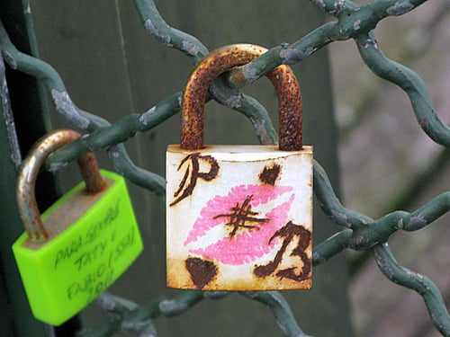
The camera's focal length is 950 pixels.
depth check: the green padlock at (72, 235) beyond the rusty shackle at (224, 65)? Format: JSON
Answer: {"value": true}
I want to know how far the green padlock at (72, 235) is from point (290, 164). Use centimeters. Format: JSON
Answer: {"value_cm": 7.5}
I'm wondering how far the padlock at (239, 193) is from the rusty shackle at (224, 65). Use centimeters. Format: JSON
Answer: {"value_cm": 3.4}
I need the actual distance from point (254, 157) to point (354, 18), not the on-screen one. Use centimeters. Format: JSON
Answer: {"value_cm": 4.4}
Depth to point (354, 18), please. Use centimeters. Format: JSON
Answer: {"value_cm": 24.2}
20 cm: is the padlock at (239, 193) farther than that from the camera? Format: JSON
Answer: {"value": true}
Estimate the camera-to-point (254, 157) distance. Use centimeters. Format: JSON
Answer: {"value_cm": 24.6}
